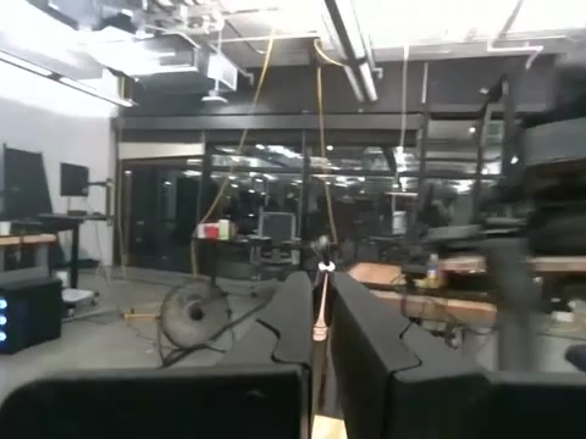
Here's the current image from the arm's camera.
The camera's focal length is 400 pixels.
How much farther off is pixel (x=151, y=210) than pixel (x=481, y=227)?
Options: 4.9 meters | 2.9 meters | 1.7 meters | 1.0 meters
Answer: 4.9 meters
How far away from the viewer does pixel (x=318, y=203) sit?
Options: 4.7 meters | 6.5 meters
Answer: 4.7 meters
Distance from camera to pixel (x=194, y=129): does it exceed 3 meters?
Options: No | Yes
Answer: Yes
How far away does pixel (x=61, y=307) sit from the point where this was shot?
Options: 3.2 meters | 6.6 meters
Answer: 3.2 meters
